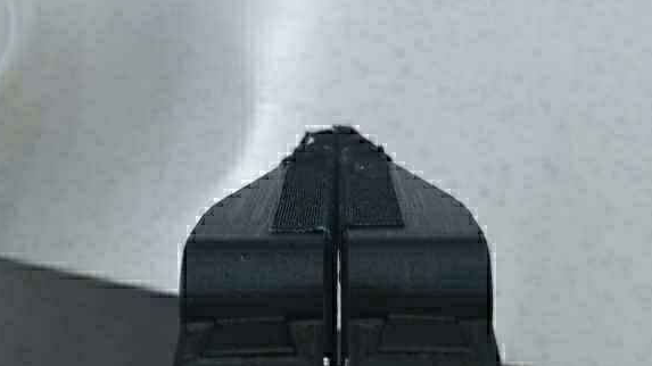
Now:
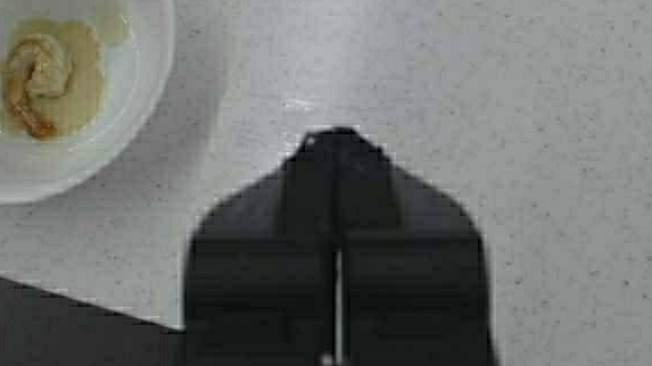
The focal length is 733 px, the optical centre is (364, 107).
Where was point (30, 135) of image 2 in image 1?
out of view
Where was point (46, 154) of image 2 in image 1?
out of view
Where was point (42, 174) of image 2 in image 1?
out of view
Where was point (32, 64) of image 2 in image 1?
out of view
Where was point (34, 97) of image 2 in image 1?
out of view
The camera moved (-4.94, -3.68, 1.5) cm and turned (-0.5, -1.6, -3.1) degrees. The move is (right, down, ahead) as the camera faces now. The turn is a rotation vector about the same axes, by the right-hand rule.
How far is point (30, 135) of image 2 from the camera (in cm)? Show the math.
In image 1: out of view, so can't triangulate
Depth by eye ≈ 36.1 cm
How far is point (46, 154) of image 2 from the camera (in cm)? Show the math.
In image 1: out of view, so can't triangulate
Depth by eye ≈ 35.4 cm
